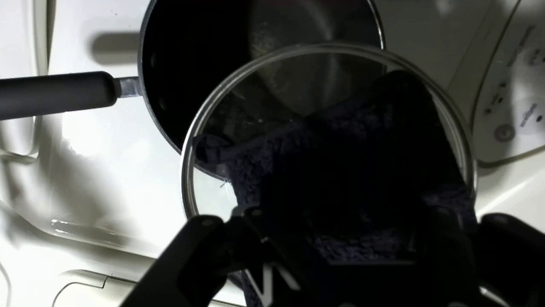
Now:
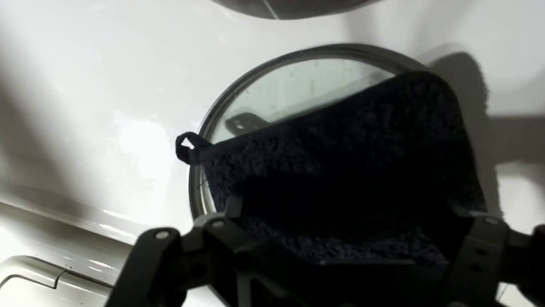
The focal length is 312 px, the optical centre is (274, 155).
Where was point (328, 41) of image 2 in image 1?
hidden
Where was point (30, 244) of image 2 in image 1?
[84, 262]
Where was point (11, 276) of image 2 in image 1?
[71, 283]
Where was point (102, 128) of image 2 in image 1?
[142, 193]
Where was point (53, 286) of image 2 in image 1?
[102, 287]
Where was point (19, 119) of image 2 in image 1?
[82, 187]
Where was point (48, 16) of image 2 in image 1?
[111, 131]
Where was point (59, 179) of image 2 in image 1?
[108, 222]
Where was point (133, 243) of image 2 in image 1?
[155, 257]
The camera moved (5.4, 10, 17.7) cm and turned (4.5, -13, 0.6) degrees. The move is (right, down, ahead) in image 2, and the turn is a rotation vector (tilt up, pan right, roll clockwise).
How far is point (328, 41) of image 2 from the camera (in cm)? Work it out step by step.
Match in image 1: hidden, so can't triangulate
Estimated depth ≈ 19.3 cm
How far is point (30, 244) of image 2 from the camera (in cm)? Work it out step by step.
Match in image 1: (84, 262)
Lens distortion: small
Corrected for the turn = (84, 262) rotated by (-4.5, 13, -0.6) degrees = (168, 279)
Parallax in x = 168 - 30 = 138 px
Pixels from centre = 168 - 274 = -106 px
Depth = (focal length × move right - pixels from centre × move ahead) / parallax = (312 × 5.4 - (-106) × 17.7) / 138 = (1684.8 - (-1876.2)) / 138 = 3561 / 138 = 25.8 cm
